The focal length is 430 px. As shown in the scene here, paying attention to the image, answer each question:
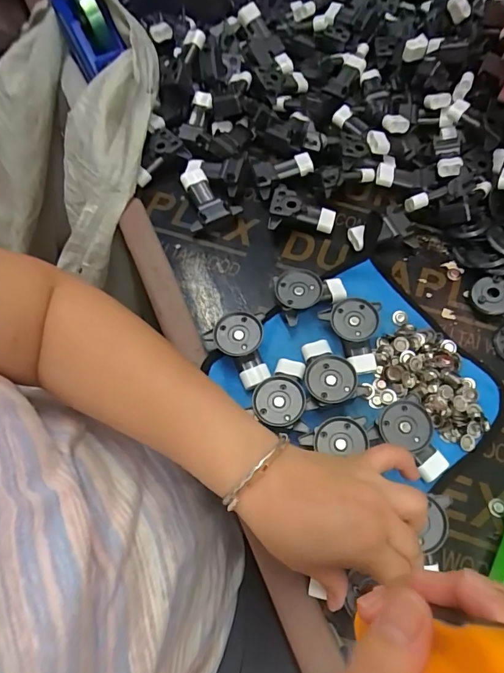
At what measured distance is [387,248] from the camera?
43.6 cm

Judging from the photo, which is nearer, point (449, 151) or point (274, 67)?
point (449, 151)

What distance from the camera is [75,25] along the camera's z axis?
539mm

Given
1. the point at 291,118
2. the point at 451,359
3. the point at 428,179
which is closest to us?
the point at 451,359

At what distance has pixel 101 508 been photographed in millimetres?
301

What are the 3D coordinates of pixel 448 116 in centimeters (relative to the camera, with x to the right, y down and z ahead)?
(22.4, -24.2, 48.4)

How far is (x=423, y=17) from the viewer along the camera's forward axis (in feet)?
1.837

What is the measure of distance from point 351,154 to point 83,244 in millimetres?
302

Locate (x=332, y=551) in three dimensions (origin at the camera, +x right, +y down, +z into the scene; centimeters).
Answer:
(4.7, 12.4, 23.0)

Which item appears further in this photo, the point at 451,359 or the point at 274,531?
the point at 451,359

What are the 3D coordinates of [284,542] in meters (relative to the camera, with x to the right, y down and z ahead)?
(0.020, 0.122, 0.241)

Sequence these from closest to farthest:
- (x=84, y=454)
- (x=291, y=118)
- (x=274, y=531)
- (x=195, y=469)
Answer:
1. (x=274, y=531)
2. (x=195, y=469)
3. (x=84, y=454)
4. (x=291, y=118)

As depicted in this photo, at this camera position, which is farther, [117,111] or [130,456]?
[117,111]

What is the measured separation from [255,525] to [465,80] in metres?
0.506

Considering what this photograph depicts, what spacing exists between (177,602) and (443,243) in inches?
16.40

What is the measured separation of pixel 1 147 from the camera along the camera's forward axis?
648 millimetres

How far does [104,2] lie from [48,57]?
11.1cm

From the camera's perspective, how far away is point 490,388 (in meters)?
0.352

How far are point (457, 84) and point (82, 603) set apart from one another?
1.922 ft

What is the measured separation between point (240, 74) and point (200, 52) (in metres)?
0.046

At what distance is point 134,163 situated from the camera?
0.481 metres

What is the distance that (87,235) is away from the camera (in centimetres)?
49.1

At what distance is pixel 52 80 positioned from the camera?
59.3 centimetres
